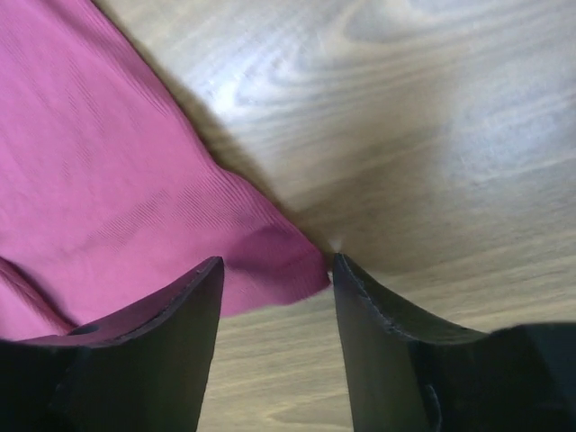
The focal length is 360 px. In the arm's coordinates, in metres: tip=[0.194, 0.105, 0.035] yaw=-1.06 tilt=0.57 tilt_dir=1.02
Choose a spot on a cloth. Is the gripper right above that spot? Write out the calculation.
Cloth: pixel (117, 200)
Spot straight below the gripper: (284, 253)
Gap right in the picture: about -0.088 m
Gap up in the picture: about 0.017 m
Picture right, in the arm's axes = (cos(yaw), sin(yaw)) = (cos(-1.06), sin(-1.06)) = (0.489, -0.872)
Picture up, in the arm's axes = (-sin(yaw), cos(yaw)) = (0.872, 0.489)
Move = gap right * picture right + gap up * picture up = -0.088 * (0.489, -0.872) + 0.017 * (0.872, 0.489) = (-0.028, 0.085) m
Target = tip + move = (0.194, 0.105) + (-0.028, 0.085) = (0.166, 0.190) m
Length of the move = sqrt((-0.028)^2 + 0.085^2) = 0.089 m
Lined up (within 0.02 m)? 0.089 >= 0.02, so no
